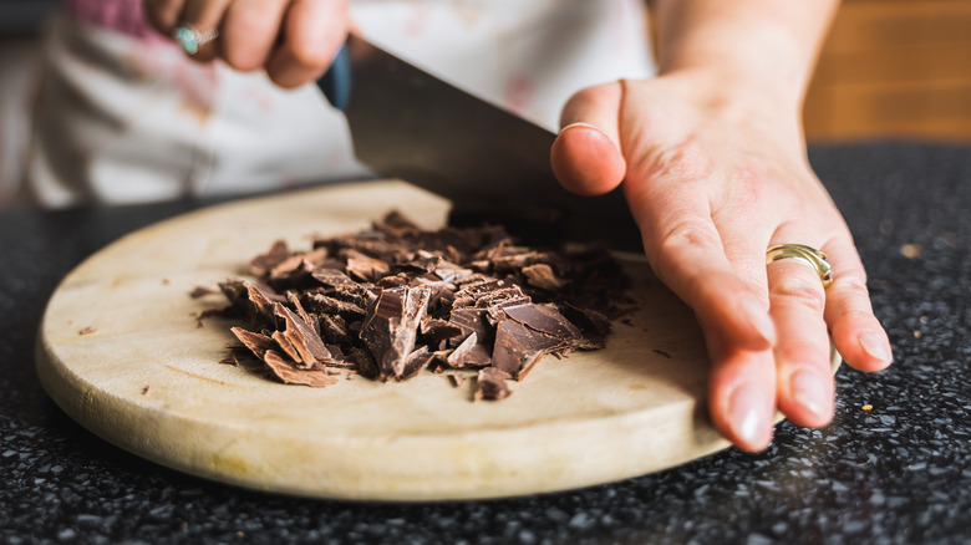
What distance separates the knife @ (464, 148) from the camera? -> ~0.546m.
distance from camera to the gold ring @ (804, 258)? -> ~0.433m.
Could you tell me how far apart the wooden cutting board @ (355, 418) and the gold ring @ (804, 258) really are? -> ~0.159m.
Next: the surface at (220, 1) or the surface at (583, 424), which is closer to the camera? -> The surface at (583, 424).
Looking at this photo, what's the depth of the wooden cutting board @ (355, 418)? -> ~0.380m.
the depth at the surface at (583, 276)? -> ~0.481m.
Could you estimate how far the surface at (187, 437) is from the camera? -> ~0.379m.
